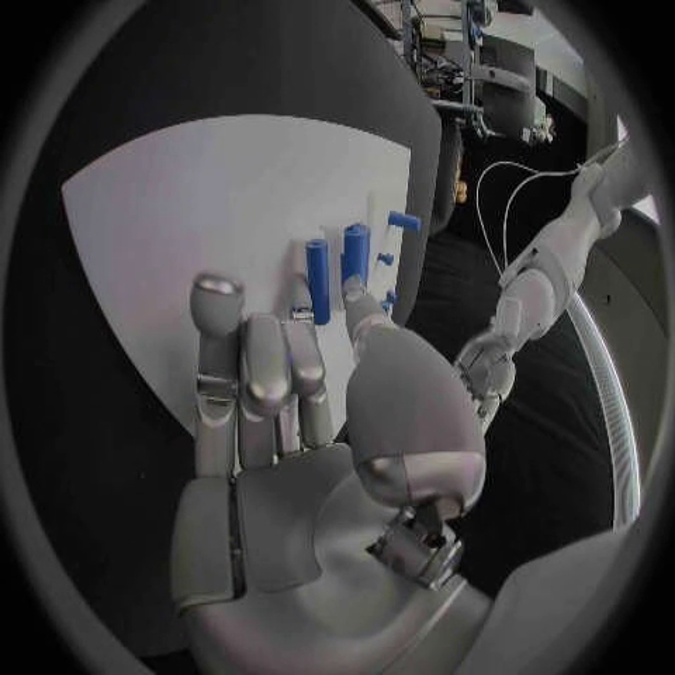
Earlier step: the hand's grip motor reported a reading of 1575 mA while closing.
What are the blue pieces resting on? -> A white board or sheet
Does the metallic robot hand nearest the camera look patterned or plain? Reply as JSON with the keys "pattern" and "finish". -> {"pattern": "plain", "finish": "smooth, slightly shiny"}
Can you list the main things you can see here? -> There is a silver-grey robot hand, a second robot arm, several blue cylindrical pieces, a white surface, thin pale cables and some equipment in the background.
quick q: pixel (345, 255) under 11 centimetres from the cam? Answer yes or no. -> no
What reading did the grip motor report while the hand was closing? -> 1575 mA
Find which of the blue cylinders at pixel (319, 279) and pixel (381, 137) lies farther from the camera. -> pixel (381, 137)
Give me the depth of pixel (373, 220). -> 20.3 centimetres
